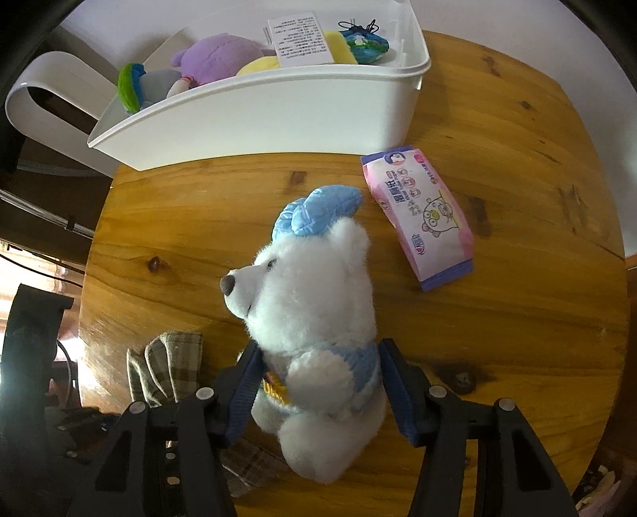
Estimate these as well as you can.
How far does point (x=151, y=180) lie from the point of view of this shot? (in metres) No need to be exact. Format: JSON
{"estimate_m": 0.20}
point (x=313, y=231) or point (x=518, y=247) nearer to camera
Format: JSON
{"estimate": "point (x=313, y=231)"}
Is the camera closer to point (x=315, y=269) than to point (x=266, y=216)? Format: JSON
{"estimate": true}
